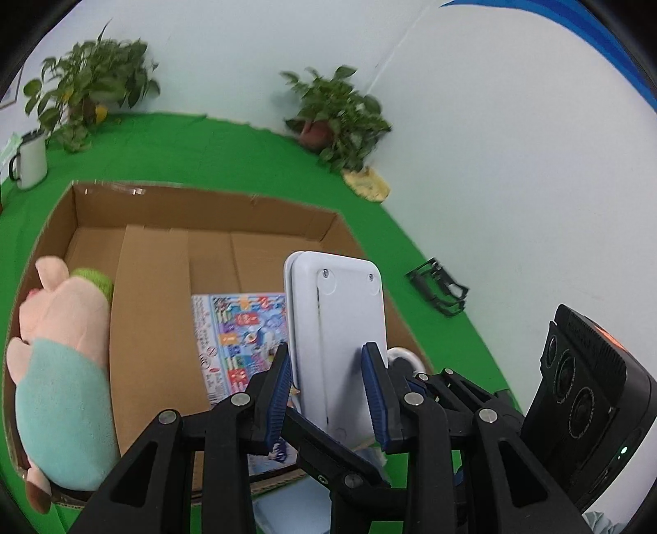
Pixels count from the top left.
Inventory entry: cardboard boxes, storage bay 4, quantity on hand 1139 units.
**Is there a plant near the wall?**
Yes, there is.

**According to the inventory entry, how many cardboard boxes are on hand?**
There are 1139 units on hand.

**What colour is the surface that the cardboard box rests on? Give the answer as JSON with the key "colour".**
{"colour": "green"}

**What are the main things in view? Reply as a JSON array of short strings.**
["cardboard box", "plush toy", "white plastic object", "colourful printed sheet", "potted plants", "mug", "black gripper", "black device with round lenses"]

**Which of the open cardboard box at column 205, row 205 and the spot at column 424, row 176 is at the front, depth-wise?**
open cardboard box at column 205, row 205

